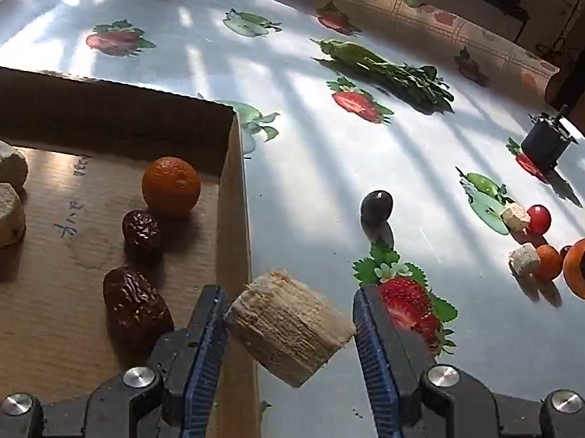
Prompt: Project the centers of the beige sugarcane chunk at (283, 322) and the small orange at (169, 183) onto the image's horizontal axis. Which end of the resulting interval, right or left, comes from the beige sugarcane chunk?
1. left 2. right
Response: 2.

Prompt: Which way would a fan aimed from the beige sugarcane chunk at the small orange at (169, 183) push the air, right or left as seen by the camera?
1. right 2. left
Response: 2.

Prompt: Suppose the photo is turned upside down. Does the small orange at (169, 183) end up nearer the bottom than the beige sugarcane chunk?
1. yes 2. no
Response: 1.

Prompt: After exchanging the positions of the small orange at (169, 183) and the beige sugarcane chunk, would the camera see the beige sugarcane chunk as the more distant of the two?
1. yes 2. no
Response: 1.

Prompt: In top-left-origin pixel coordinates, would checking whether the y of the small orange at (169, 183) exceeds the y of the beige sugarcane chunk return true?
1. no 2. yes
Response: 1.

